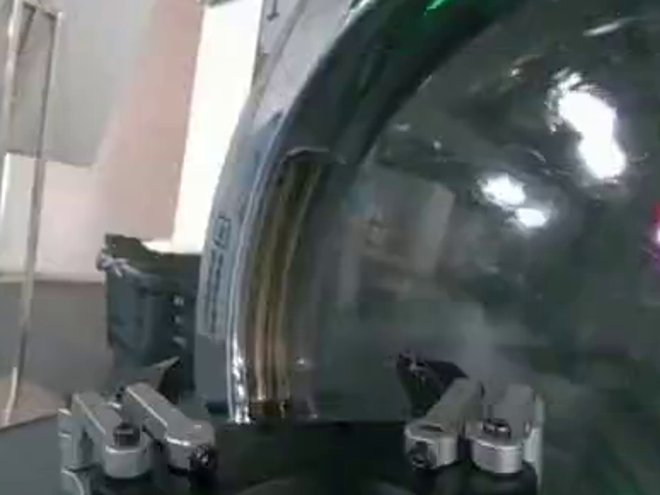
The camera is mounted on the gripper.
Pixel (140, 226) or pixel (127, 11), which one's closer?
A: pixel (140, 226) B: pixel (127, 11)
B

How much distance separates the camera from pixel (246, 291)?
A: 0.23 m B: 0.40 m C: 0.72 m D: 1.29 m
B

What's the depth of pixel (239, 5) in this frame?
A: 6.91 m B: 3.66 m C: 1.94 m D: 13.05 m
C

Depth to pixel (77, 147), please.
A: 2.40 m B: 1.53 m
B

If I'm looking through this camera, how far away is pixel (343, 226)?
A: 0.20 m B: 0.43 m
B

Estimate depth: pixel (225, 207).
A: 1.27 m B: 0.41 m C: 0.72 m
B

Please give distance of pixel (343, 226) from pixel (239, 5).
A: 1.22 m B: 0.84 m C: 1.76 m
C

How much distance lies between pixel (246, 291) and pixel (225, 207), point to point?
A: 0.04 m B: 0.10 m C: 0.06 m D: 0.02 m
C

